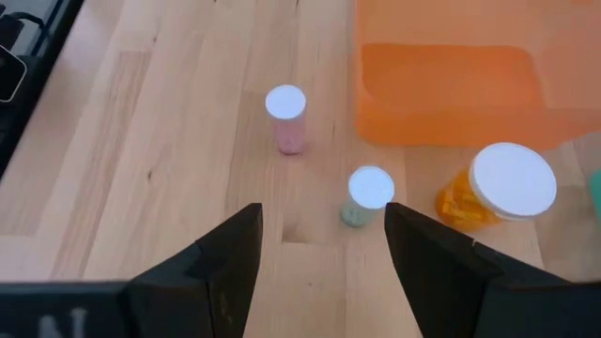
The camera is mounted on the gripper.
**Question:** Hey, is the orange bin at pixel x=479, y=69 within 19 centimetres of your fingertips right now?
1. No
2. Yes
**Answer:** 1

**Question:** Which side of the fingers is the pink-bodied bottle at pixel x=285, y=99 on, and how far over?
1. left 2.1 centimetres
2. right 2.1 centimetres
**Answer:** 1

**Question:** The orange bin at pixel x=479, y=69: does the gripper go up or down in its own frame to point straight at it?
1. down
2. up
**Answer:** 2

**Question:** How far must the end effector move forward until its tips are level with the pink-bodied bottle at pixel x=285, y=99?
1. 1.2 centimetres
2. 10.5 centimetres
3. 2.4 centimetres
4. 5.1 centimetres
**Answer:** 2

